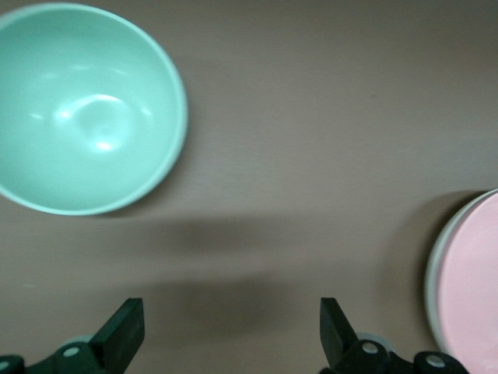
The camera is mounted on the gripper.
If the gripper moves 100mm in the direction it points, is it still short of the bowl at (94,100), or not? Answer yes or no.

No.

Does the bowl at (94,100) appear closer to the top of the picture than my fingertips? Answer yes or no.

Yes.

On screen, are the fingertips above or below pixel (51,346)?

In the picture, the fingertips are above pixel (51,346).

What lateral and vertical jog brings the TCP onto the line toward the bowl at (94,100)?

113mm left and 126mm up, then it's aligned.

